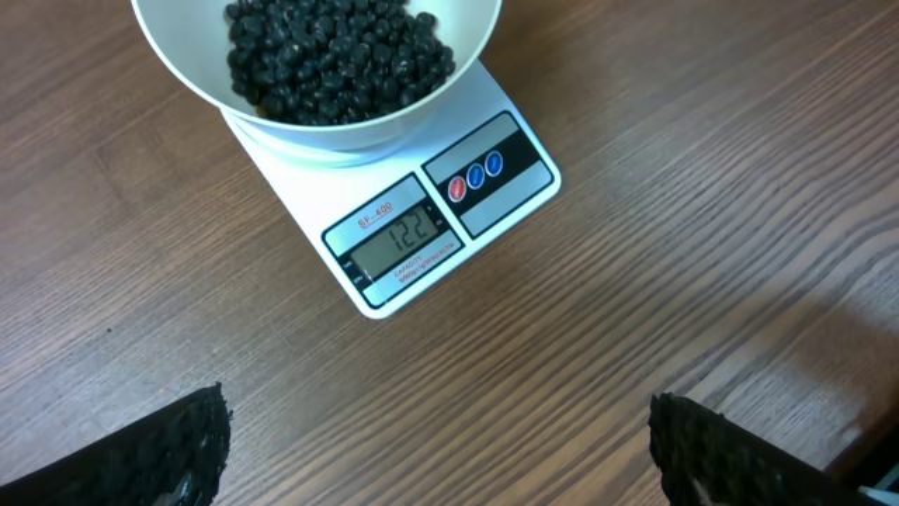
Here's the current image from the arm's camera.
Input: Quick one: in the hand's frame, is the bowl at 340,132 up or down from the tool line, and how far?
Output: Up: 3.3 cm
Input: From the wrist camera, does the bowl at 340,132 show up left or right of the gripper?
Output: Left
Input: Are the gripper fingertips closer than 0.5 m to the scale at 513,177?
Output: Yes
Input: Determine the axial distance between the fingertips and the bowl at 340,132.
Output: 12.9 cm
